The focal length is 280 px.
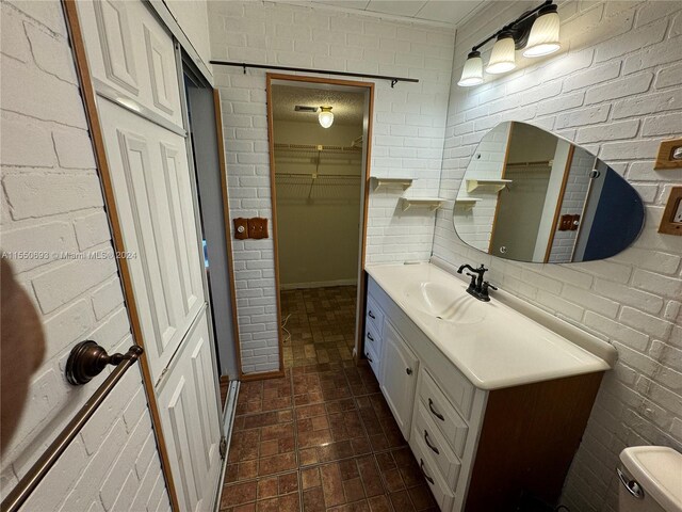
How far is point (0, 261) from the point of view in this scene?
1.15ft

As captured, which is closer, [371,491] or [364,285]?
[371,491]

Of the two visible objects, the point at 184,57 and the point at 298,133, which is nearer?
the point at 184,57

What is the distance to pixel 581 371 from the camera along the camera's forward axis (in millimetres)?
985

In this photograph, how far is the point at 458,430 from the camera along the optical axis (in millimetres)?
1043

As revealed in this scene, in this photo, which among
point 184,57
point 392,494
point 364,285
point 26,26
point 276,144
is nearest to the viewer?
point 26,26

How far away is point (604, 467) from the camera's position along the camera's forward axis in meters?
1.04

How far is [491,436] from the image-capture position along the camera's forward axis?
975 mm

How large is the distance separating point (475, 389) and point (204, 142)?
1.80 m

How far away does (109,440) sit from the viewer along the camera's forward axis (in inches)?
22.8

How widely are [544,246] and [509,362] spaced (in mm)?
599

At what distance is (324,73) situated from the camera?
5.44ft

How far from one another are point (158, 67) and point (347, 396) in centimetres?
205

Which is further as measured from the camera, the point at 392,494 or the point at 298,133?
the point at 298,133

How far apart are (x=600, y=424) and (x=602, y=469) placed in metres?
0.17

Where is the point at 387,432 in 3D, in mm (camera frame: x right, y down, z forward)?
(288, 1096, 1711)

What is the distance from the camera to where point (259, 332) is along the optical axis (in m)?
2.03

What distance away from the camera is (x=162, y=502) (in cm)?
80

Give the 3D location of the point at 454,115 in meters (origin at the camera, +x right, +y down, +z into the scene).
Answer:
(0.75, -0.93, 1.83)

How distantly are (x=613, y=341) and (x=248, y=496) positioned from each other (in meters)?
1.74

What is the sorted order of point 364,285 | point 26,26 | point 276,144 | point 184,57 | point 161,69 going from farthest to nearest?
point 276,144 > point 364,285 > point 184,57 > point 161,69 > point 26,26

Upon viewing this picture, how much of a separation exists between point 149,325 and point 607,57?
5.82 ft

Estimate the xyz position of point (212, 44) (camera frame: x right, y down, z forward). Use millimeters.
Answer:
(-707, -1165, 1517)
